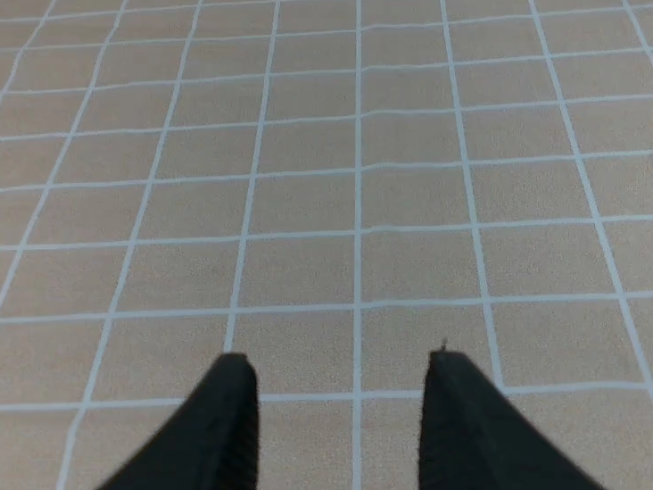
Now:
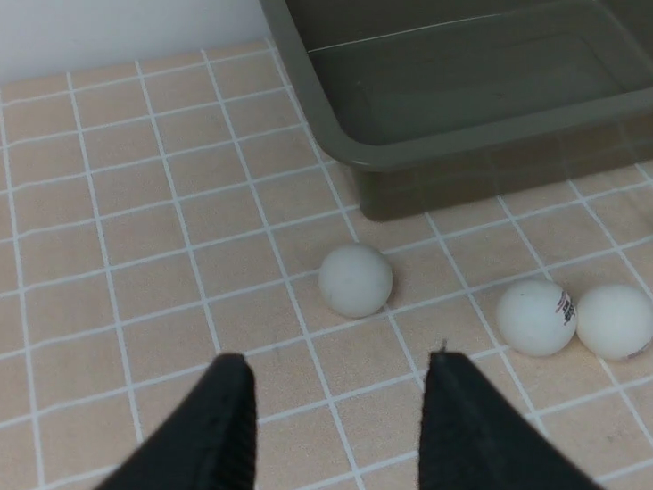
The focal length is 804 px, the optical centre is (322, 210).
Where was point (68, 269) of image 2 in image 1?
[408, 58]
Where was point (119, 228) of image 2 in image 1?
[469, 33]
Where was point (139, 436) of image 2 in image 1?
[471, 207]
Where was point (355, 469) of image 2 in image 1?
out of view
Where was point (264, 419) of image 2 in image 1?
[631, 217]
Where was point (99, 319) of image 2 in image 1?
[437, 102]
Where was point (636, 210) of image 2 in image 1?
out of view
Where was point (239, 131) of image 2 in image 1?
out of view
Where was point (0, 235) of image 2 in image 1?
[343, 26]
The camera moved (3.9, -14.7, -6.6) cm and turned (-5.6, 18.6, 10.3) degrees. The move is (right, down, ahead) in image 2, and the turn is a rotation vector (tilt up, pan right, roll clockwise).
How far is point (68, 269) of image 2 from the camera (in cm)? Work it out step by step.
Match in image 1: (408, 58)
Lens distortion: small
Corrected for the turn = (408, 58) rotated by (5.6, -18.6, -10.3) degrees = (106, -20)
Parallax in y = -20 - 269 = -289 px
Pixels from centre = -20 - 210 = -230 px
Depth = (focal length * move down - pixels from centre * move ahead) / parallax = (804 * (-14.7) - (-230) * (-6.6)) / (-289) = (-11818.8 - 1518) / (-289) = -13336.8 / (-289) = 46.1 cm
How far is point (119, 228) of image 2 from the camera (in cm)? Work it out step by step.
Match in image 1: (469, 33)
Lens distortion: small
Corrected for the turn = (469, 33) rotated by (5.6, -18.6, -10.3) degrees = (165, -52)
Parallax in y = -52 - 228 = -280 px
Pixels from centre = -52 - 210 = -262 px
Depth = (focal length * move down - pixels from centre * move ahead) / parallax = (804 * (-14.7) - (-262) * (-6.6)) / (-280) = (-11818.8 - 1729.2) / (-280) = -13548 / (-280) = 48.4 cm
